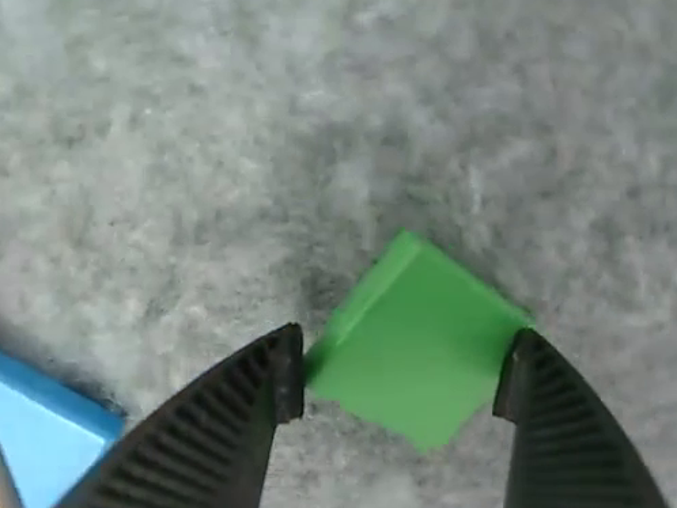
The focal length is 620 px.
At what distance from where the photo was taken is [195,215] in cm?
12.2

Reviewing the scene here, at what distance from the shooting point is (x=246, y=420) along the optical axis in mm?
101

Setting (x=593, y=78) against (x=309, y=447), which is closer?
(x=593, y=78)

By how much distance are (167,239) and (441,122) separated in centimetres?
5.9

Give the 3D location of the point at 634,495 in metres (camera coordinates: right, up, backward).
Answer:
(0.040, -0.032, -0.084)

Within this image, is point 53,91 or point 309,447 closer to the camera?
point 53,91

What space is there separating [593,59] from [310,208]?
0.193 ft

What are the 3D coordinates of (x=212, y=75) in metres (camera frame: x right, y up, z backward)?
(-0.023, 0.033, -0.114)

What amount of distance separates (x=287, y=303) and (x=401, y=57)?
0.054m

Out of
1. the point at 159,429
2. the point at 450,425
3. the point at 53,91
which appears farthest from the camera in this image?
the point at 450,425

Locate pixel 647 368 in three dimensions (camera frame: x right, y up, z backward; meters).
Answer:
(0.066, -0.024, -0.133)

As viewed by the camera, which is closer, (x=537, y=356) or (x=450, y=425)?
(x=537, y=356)

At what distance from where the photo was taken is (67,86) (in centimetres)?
11.4

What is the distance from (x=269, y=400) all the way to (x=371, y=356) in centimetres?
2.2

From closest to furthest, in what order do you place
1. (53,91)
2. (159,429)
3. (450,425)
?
(159,429)
(53,91)
(450,425)

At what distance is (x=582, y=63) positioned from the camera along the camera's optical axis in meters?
0.113

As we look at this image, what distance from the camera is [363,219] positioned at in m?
0.122

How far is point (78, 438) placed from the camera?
0.132 meters

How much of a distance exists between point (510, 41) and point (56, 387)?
0.382 ft

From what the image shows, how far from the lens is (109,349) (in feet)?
0.434

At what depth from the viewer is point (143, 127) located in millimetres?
117

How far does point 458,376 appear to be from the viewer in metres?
0.125

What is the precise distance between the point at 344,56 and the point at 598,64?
0.152 ft
